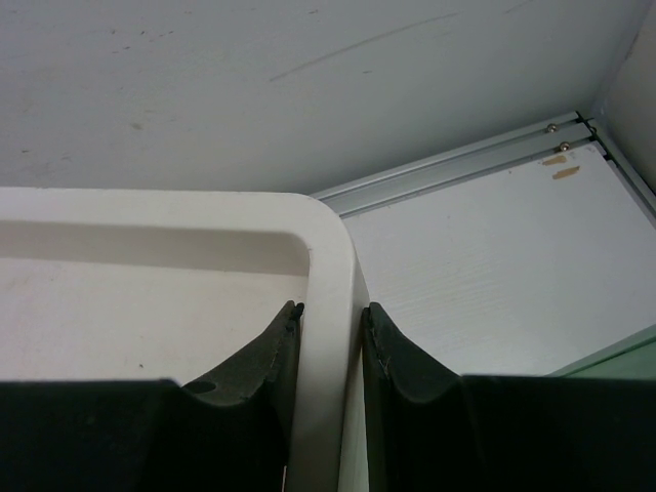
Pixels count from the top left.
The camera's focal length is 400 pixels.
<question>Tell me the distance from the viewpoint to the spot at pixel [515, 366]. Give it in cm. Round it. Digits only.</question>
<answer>36</answer>
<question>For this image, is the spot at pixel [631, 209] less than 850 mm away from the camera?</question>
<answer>Yes.</answer>
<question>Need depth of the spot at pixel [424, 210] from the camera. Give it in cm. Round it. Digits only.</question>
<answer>44</answer>
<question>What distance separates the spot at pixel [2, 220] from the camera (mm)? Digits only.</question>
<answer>145</answer>
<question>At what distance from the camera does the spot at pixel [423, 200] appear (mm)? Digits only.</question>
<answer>446</answer>
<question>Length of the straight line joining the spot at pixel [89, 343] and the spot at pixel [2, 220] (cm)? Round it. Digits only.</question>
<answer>6</answer>
